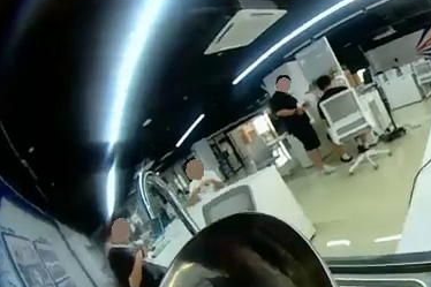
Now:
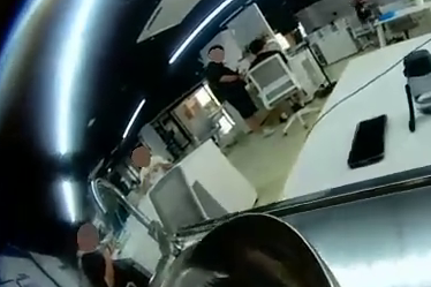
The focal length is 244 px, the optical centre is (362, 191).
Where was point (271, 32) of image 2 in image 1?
[339, 69]
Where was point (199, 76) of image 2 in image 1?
[259, 104]
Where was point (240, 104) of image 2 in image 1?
[304, 136]
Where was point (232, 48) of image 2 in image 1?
[299, 80]
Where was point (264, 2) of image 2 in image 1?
[332, 39]
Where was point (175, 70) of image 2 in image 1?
[237, 93]
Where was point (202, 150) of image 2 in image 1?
[261, 175]
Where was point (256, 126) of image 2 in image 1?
[318, 161]
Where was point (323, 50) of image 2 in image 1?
[387, 94]
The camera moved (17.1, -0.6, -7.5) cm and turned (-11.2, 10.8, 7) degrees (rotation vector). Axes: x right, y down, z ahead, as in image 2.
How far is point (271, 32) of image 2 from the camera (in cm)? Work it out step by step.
Match in image 1: (339, 69)
Lens distortion: too large to triangulate
Depth by eye ~ 312.2 cm
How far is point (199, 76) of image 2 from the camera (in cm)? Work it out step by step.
Match in image 1: (259, 104)
Lens distortion: too large to triangulate
Depth by eye ~ 359.5 cm
